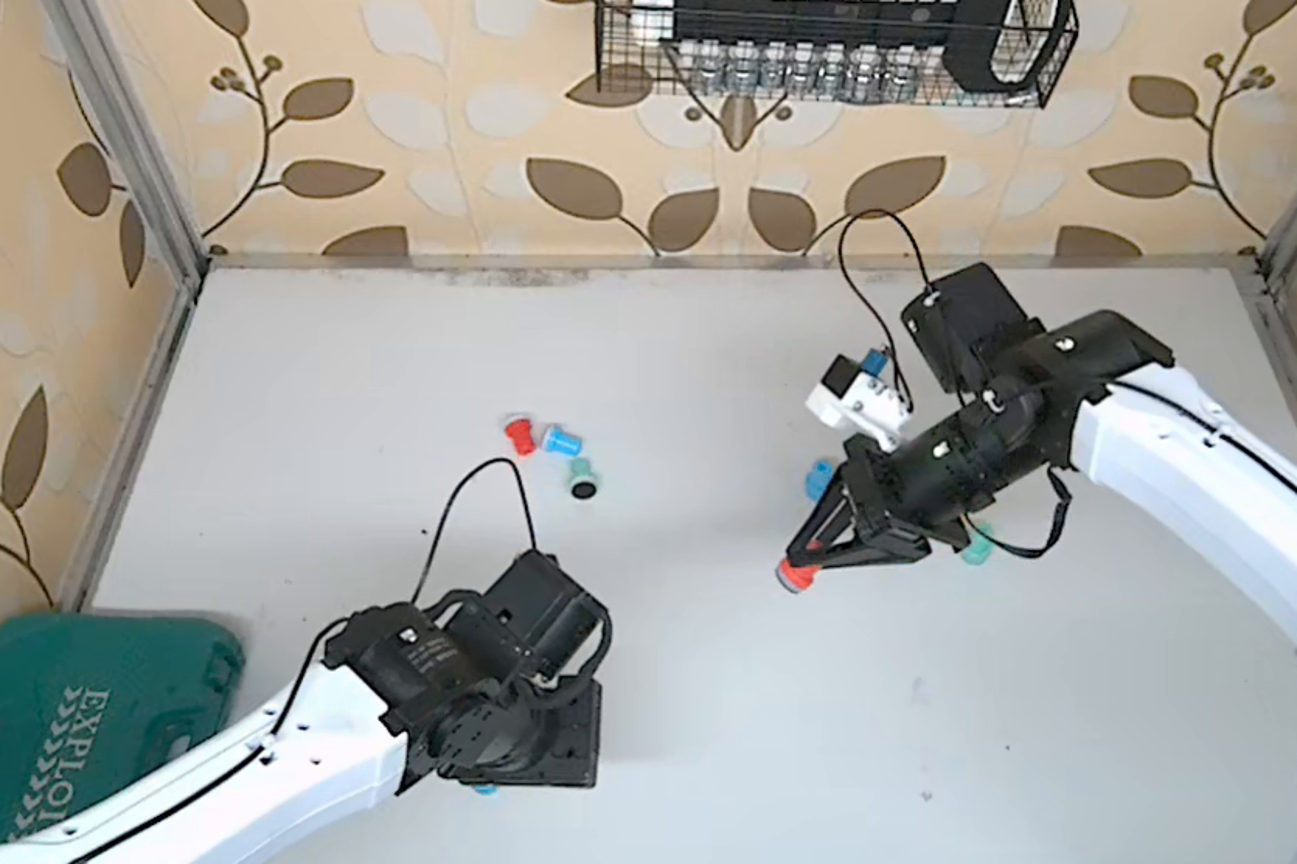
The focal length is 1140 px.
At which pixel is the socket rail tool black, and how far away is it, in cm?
(993, 13), 84.6 cm
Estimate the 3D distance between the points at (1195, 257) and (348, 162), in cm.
91.9
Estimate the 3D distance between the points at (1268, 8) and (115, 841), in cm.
108.2
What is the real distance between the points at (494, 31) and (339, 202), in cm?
28.4
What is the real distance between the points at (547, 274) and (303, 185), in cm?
26.8
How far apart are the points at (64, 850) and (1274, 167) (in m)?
1.192
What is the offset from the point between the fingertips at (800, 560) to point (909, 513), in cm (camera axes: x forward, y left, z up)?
-7.1, -6.1, 4.1
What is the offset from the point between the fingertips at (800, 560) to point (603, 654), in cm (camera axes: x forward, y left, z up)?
-13.1, 13.0, -3.4
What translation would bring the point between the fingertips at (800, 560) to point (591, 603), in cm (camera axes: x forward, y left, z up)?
-14.4, 13.7, -0.2
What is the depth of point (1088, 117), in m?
1.124
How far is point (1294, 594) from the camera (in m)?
0.509
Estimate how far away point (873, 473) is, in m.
0.720
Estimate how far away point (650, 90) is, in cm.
110.7
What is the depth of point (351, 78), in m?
1.086
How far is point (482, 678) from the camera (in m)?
0.578
